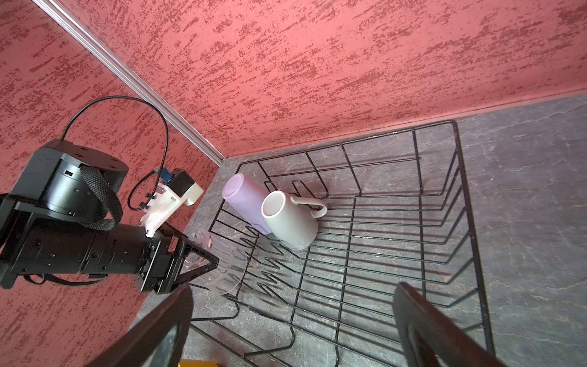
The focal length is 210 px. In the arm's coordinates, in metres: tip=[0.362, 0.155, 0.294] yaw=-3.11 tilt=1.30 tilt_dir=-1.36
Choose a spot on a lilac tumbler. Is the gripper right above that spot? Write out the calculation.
Lilac tumbler: pixel (244, 202)
Where the gripper would land: (406, 363)
Gap right in the image ~ -0.199 m
Gap up in the image ~ 0.229 m
Image right, in the arm's axes = (cos(yaw), sin(yaw)) = (cos(-3.11), sin(-3.11)) = (-1.000, -0.032)
Image up, in the arm's axes = (-sin(yaw), cos(yaw)) = (0.032, -1.000)
Move = gap right * image right + gap up * image up = -0.199 * (-1.000, -0.032) + 0.229 * (0.032, -1.000) = (0.206, -0.223) m
Target = tip + move = (0.362, 0.155) + (0.206, -0.223) = (0.568, -0.068) m
Distance to move = sqrt(0.206**2 + (-0.223)**2) = 0.304 m
Lined up (within 0.02 m)? 0.304 >= 0.02, so no
